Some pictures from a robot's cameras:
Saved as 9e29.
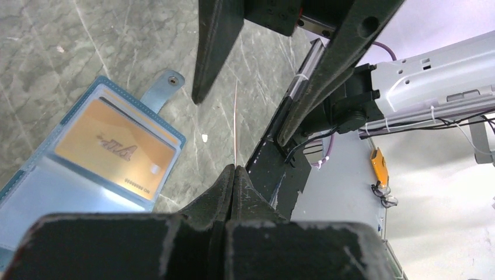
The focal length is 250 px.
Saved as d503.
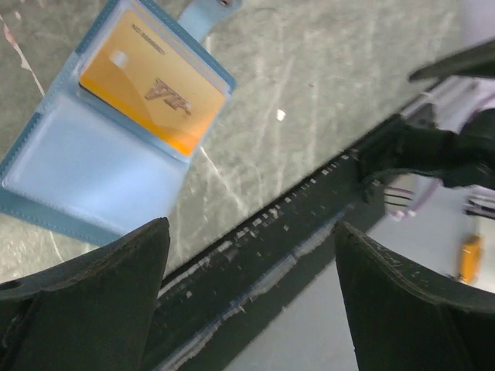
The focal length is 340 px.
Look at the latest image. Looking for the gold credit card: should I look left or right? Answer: left
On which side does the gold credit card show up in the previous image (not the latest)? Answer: left
